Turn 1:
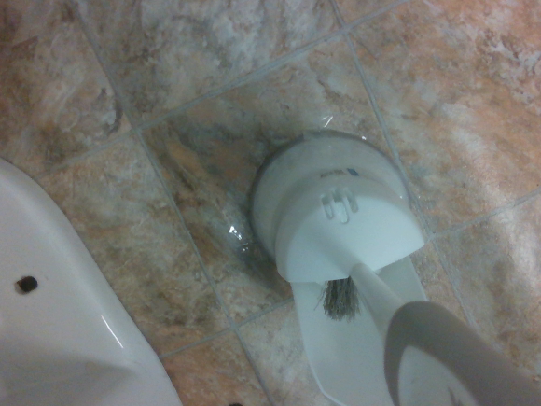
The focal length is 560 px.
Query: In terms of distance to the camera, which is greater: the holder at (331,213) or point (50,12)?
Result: Point (50,12).
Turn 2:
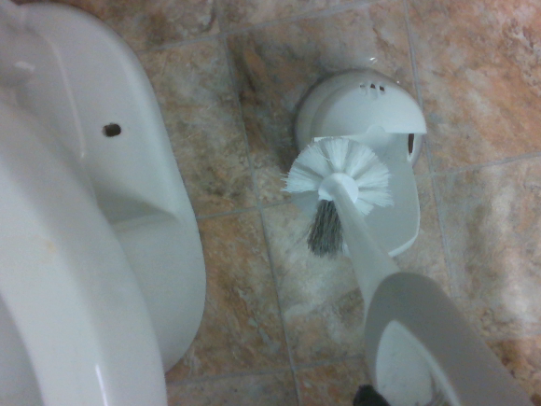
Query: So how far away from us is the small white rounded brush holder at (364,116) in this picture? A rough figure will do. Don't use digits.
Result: Forty-five centimetres.
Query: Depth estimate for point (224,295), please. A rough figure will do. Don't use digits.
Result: Sixty-seven centimetres.
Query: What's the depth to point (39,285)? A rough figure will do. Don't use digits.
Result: Twenty-eight centimetres.
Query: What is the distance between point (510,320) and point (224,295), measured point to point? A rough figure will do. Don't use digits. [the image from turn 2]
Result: Thirty-three centimetres.
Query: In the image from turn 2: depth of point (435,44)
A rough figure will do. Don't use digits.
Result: Sixty-one centimetres.
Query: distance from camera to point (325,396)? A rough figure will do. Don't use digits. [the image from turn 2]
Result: Sixty-eight centimetres.
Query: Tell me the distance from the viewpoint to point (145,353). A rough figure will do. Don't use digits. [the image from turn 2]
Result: Thirty-two centimetres.
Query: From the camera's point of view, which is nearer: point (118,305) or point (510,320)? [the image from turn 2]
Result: Point (118,305).
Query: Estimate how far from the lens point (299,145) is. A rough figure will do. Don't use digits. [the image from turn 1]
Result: Forty-eight centimetres.
